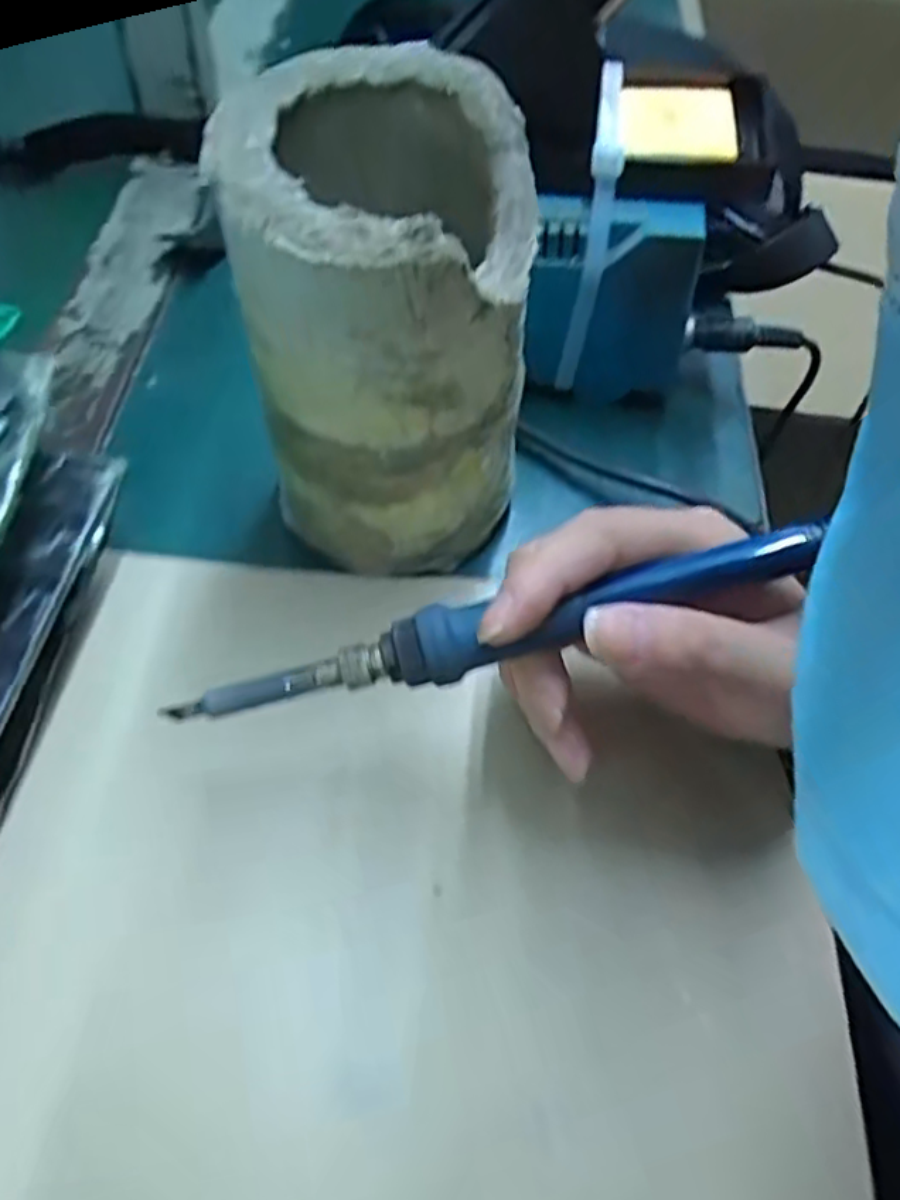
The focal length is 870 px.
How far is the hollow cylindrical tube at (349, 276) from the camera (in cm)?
30.4
